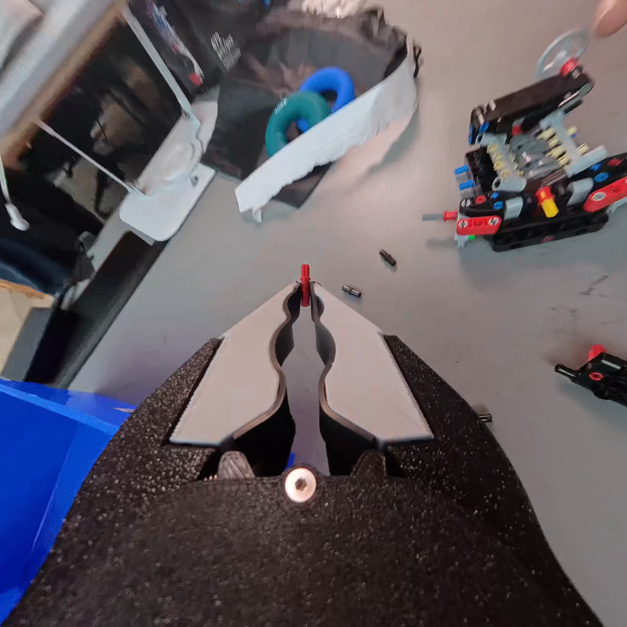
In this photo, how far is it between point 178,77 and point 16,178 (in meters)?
1.306

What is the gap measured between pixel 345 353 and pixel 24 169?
183.4 centimetres

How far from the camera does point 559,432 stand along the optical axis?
0.140 meters

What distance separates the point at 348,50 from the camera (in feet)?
0.902

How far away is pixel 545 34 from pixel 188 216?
0.388m

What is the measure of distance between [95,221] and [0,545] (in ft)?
6.365

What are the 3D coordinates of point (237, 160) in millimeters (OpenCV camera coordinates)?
(-93, -189, 328)

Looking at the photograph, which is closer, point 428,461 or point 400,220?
point 428,461

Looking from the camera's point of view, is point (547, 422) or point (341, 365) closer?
point (341, 365)

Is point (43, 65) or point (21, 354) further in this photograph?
point (21, 354)

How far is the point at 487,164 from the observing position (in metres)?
0.193

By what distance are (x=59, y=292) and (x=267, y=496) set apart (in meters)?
0.520

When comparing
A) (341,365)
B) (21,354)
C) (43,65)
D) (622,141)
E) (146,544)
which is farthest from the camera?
(21,354)

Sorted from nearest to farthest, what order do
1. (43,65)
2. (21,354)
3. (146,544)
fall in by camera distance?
(146,544), (43,65), (21,354)

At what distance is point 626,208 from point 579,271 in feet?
0.154

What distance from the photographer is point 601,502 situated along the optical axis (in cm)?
12.7

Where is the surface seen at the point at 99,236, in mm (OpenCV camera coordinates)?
(-344, -124, 429)

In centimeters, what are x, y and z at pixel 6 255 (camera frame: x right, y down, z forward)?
(-137.0, -25.7, 118.8)

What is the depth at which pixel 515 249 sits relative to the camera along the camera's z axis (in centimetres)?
17.7

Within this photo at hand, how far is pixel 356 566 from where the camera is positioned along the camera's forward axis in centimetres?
4.2

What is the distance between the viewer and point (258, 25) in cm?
32.5

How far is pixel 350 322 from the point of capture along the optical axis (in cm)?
10.4

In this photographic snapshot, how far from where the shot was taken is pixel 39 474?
0.272 m
